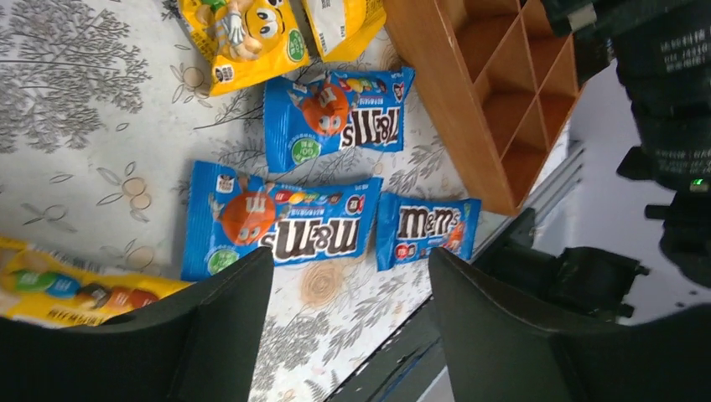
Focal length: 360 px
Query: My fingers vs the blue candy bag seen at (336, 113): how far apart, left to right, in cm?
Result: Left: 0.9 centimetres
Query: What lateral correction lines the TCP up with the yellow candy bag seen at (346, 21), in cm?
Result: Left: 0.4 centimetres
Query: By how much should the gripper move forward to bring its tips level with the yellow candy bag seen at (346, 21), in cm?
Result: 14.0 centimetres
